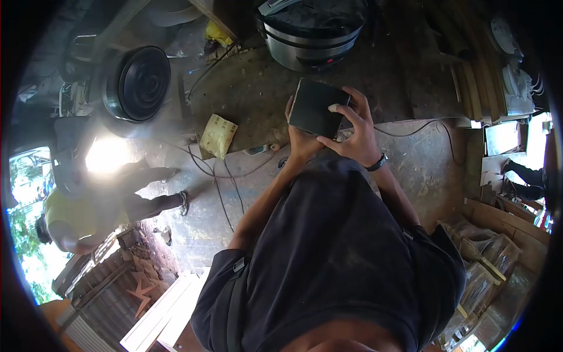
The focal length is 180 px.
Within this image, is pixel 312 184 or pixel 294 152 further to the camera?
pixel 294 152

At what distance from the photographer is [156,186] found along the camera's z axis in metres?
1.712

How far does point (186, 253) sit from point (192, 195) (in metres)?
0.729

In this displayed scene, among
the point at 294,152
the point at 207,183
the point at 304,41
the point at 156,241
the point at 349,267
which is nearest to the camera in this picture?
the point at 349,267

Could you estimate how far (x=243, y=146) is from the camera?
503 mm

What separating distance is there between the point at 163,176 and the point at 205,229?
70.5cm

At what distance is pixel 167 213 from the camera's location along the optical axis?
5.439 ft

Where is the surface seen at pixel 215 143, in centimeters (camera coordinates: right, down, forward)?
(-19.9, -8.7, 50.2)

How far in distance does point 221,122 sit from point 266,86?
6.49 inches

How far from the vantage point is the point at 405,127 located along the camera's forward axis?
1286 millimetres

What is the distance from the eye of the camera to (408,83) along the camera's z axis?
408 millimetres

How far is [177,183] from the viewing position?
5.126 ft

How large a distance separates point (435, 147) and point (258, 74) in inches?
69.10

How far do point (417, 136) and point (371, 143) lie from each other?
4.845ft

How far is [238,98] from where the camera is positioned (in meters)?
0.473

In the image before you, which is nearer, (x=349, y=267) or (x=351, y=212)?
(x=349, y=267)

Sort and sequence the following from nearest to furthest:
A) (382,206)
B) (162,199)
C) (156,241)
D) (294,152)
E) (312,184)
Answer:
(382,206) < (312,184) < (294,152) < (162,199) < (156,241)

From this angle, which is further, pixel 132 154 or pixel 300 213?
pixel 132 154

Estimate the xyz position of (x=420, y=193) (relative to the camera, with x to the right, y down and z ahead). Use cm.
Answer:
(134.7, 19.6, 138.2)

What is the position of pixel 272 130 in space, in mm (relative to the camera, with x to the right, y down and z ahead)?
(-27, -118, 489)

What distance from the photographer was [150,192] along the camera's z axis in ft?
5.595

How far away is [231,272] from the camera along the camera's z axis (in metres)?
0.260

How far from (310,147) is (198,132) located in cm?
34.4
